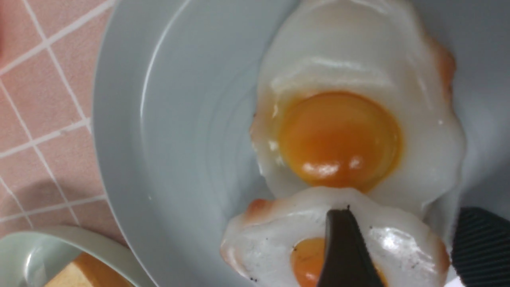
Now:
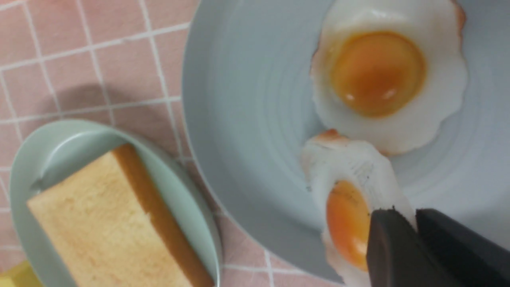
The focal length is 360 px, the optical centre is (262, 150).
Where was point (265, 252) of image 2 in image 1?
out of view
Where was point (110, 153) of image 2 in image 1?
[72, 263]
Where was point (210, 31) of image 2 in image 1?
[140, 115]
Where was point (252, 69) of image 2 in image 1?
[202, 149]
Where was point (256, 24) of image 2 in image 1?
[192, 97]
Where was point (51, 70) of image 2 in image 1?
[4, 170]
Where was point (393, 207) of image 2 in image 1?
on the gripper
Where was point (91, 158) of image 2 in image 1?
[64, 258]
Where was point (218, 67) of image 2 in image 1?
[163, 152]
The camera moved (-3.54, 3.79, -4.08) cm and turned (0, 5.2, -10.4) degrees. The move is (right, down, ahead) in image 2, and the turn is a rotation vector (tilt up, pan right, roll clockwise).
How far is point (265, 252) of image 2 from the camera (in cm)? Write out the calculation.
In image 1: out of view, so can't triangulate
Estimated depth ≈ 23.6 cm
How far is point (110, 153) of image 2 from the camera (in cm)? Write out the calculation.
In image 1: (72, 263)
Lens distortion: small
Without the rotation = (72, 263) rotated by (0, -5.2, 10.4) degrees = (9, 228)
Shift in x = 9 - 110 = -101 px
Pixels from centre = 9 - 262 = -253 px
Depth = (focal length * move right - pixels from centre * move ahead) / shift = (360 * (-3.54) - (-253) * (-4.08)) / (-101) = (-1274.4 - 1032.24) / (-101) = -2306.64 / (-101) = 22.8 cm
